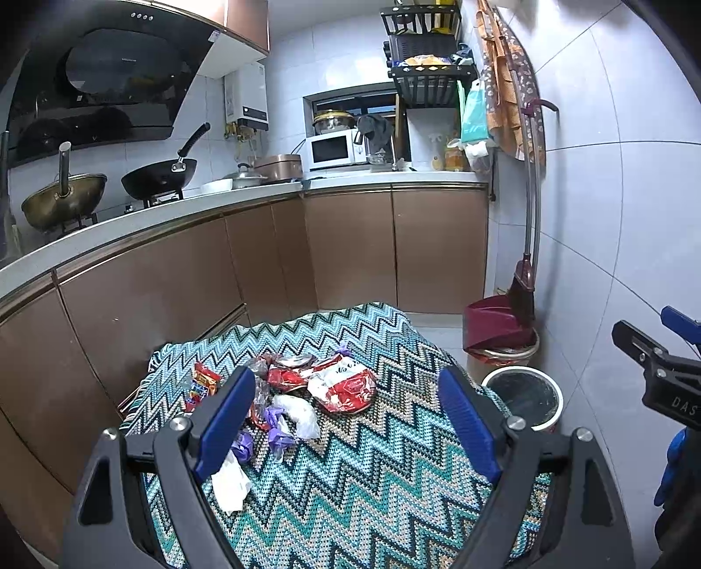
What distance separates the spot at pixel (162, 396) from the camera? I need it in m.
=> About 0.393 m.
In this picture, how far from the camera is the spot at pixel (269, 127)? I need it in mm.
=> I'd estimate 1664 mm.
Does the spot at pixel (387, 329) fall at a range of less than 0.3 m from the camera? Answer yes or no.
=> No
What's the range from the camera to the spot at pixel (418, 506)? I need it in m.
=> About 0.218 m.
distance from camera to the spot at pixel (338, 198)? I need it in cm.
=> It's about 124.8 cm away.
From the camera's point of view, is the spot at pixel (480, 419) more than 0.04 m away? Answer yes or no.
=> Yes
